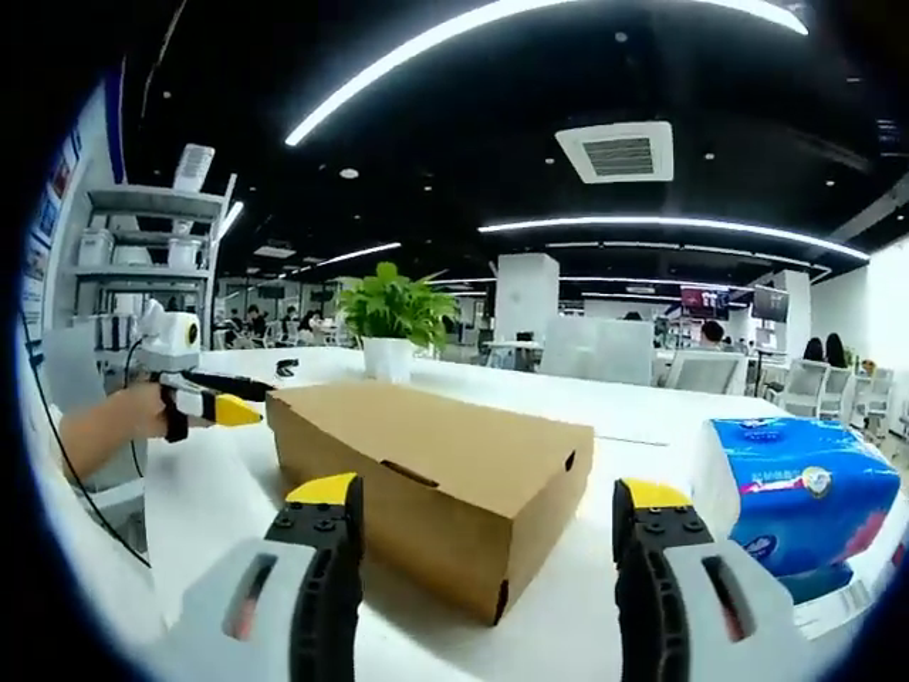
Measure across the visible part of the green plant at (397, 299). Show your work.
Actual size ~ 16.6 cm
Edges: (391, 337), (401, 276)
Size in pixels = sqrt((401 - 391)**2 + (337 - 276)**2) = 62 px
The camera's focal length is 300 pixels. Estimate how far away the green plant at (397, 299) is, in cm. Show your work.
Depth = focal length * actual size / size in pixels = 300 * 16.6 / 62 = 80.3 cm
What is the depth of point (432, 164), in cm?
272.7
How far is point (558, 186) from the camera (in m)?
2.972
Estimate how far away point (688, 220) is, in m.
2.954
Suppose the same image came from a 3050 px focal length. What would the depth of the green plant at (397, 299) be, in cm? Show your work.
Depth = focal length * actual size / size in pixels = 3050 * 16.6 / 62 = 816.6 cm
